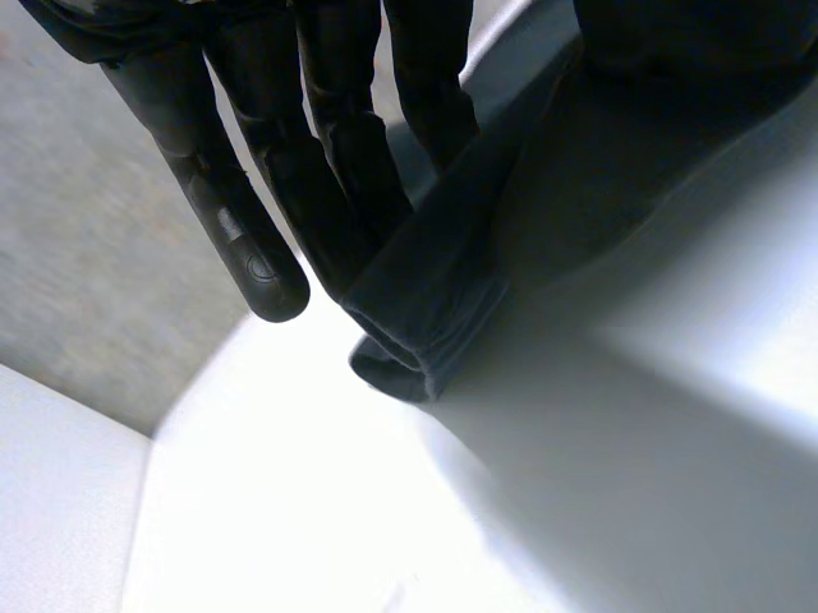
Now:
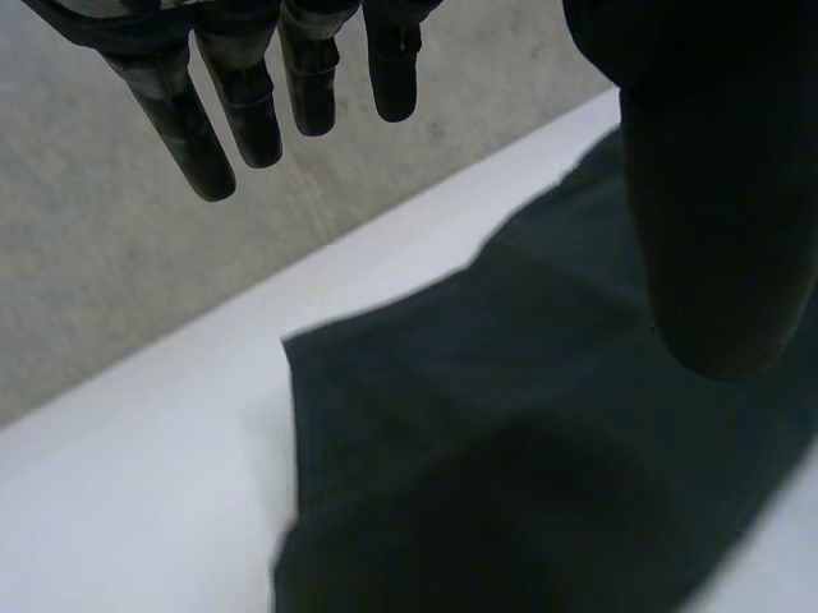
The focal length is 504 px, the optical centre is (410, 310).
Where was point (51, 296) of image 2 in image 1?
[206, 251]
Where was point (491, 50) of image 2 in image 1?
out of view
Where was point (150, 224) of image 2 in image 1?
[251, 169]
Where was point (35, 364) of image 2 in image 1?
[215, 305]
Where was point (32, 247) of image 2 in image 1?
[180, 217]
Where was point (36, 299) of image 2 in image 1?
[197, 256]
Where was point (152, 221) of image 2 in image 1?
[252, 166]
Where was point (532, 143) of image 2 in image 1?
out of view
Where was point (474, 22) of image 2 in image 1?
out of view
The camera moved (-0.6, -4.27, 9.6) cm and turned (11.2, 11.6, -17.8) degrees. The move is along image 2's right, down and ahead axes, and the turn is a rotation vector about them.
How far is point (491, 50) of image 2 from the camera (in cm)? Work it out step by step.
In image 1: out of view, so can't triangulate
Depth by eye ≈ 71.0 cm
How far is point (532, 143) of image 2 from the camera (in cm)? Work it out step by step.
In image 1: out of view, so can't triangulate
Depth by eye ≈ 71.1 cm
